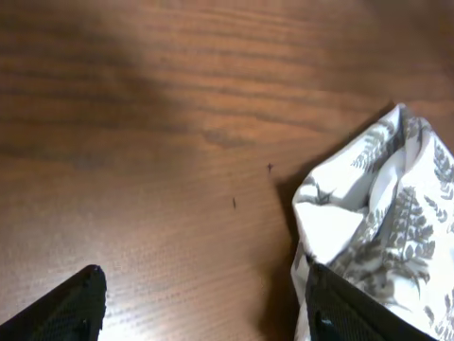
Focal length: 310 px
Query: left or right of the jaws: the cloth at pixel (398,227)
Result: right
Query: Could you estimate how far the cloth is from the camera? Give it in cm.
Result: 20.6
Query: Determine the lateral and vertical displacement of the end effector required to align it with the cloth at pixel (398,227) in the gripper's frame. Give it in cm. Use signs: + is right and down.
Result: (13.5, 5.3)
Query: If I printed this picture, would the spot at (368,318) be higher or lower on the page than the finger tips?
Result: lower
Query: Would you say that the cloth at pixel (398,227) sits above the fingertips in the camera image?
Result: yes
